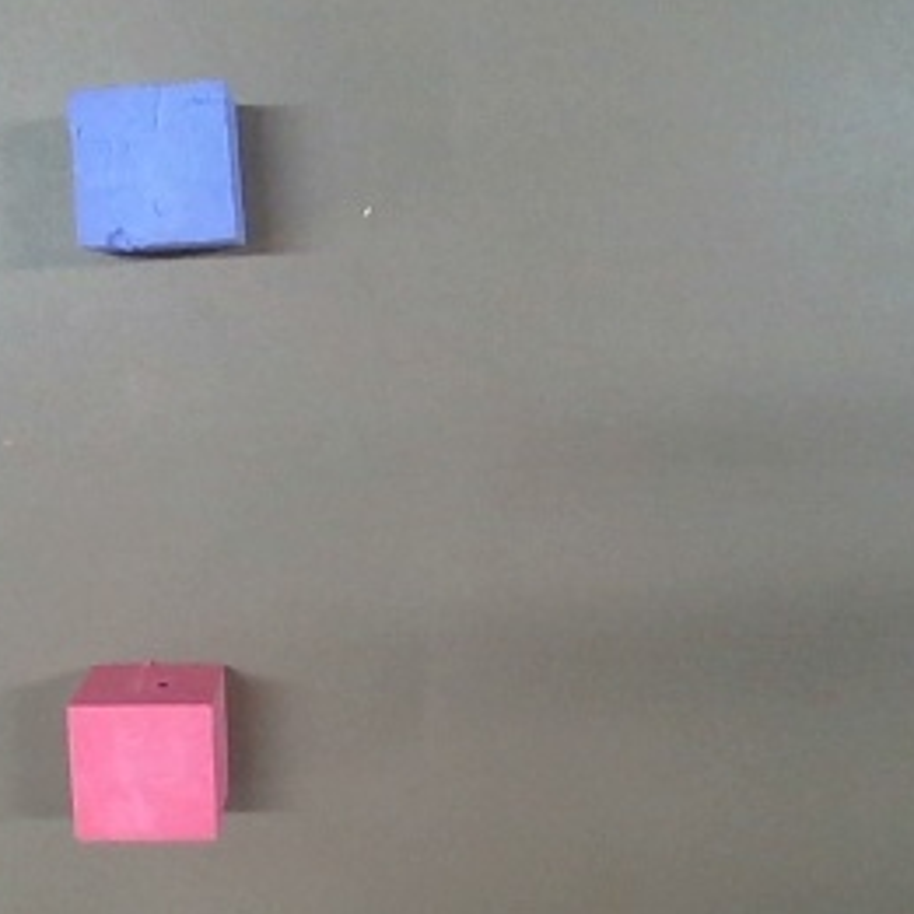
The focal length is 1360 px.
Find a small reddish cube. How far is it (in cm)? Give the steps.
Location: (148, 726)
Opposite edges: (147, 663), (147, 838)
Apparent span = 838 - 663 = 175 px
Physical span ≈ 7.7 cm
Distance from the camera = focal length · physical span / apparent span = 1360 · 7.7 / 175 = 59.8 cm
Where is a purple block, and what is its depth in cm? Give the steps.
Location: (155, 148)
Opposite edges: (150, 84), (163, 251)
Apparent span = √((163 - 150)² + (251 - 84)²) = 168 px
Physical span ≈ 6.2 cm
Distance from the camera = focal length · physical span / apparent span = 1360 · 6.2 / 168 = 50.2 cm
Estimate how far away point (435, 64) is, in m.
0.559
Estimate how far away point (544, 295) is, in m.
0.574
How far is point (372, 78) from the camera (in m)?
0.560
